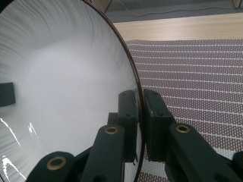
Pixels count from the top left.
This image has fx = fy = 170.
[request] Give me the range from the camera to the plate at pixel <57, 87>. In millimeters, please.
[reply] about 170 mm
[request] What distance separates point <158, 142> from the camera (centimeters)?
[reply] about 8 cm
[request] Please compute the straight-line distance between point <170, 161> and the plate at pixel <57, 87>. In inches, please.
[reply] about 5 in
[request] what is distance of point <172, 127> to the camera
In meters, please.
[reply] about 0.07 m
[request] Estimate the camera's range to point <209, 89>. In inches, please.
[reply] about 7 in
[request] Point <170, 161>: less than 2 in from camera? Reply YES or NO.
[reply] NO
